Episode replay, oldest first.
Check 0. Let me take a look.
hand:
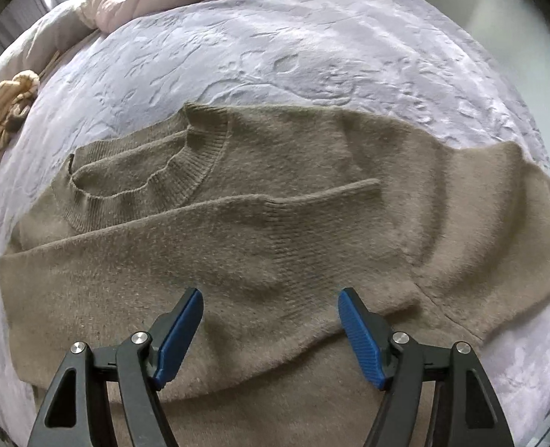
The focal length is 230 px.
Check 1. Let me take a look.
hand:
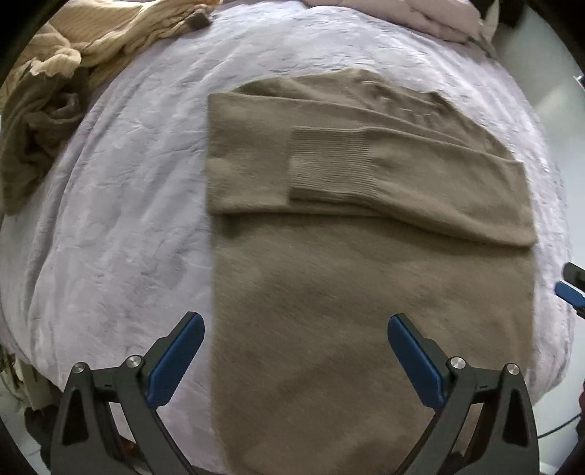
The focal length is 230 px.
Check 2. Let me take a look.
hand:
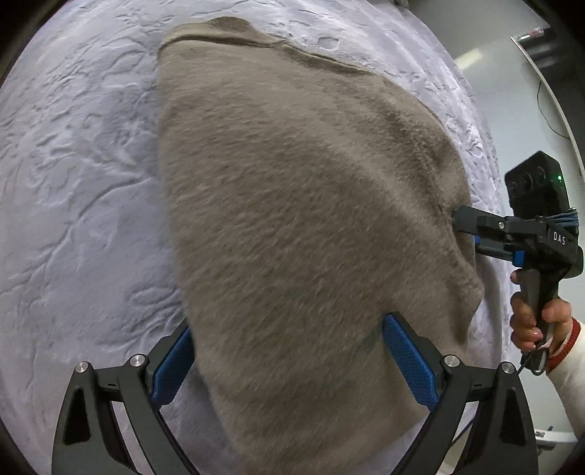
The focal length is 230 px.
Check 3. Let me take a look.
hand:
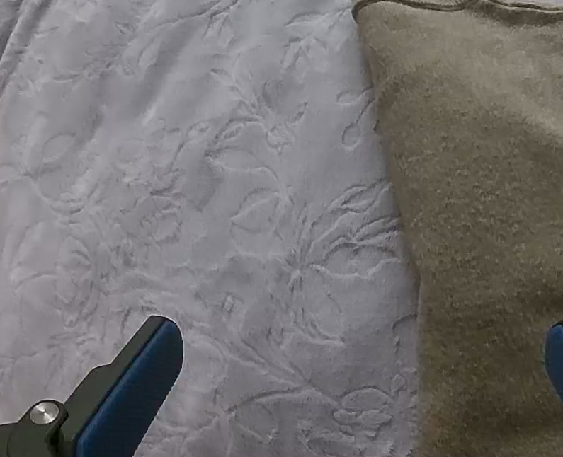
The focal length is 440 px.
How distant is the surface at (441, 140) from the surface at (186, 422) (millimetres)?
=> around 209 mm
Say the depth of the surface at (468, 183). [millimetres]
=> around 176 mm
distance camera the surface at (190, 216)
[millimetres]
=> around 260 mm
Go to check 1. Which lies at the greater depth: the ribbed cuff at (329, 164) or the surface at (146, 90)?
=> the surface at (146, 90)
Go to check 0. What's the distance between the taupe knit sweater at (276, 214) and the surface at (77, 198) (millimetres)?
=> around 161 mm
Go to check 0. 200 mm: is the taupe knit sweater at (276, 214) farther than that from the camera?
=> no
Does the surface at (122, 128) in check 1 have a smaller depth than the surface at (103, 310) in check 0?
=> no
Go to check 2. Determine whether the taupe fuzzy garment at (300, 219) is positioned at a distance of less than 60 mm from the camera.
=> no
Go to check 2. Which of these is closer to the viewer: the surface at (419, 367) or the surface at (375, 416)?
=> the surface at (419, 367)
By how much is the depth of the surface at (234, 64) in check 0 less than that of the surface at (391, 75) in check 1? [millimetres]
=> 63 mm
